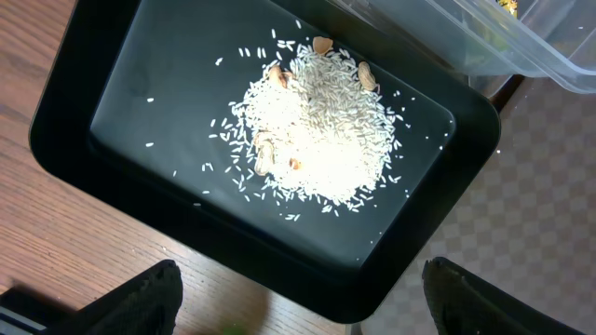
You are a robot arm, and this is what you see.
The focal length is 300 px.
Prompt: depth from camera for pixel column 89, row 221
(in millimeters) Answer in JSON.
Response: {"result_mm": 254}

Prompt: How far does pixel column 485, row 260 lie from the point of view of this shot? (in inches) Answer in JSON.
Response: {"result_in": 9.9}

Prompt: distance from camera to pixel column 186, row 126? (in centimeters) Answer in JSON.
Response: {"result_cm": 23.3}

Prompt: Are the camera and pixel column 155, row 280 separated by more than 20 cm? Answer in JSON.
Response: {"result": false}

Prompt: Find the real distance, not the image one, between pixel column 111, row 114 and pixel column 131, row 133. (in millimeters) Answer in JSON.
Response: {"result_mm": 21}

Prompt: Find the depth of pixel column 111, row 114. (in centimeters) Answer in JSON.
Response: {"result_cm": 23.3}

